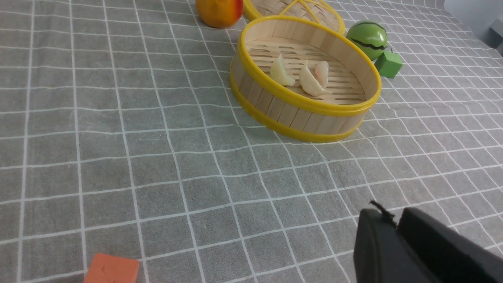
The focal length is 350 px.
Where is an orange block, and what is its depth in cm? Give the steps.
Position in the image: (111, 269)
Opposite edges: (89, 268), (138, 268)
Size in the image = 138 − 89 = 49 px
Real size ≈ 3.7 cm
Distance = focal length × real size ÷ size in the image = 350 × 3.7 ÷ 49 = 26.4 cm
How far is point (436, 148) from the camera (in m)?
0.586
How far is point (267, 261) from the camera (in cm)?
35.8
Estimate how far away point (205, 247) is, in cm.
35.1
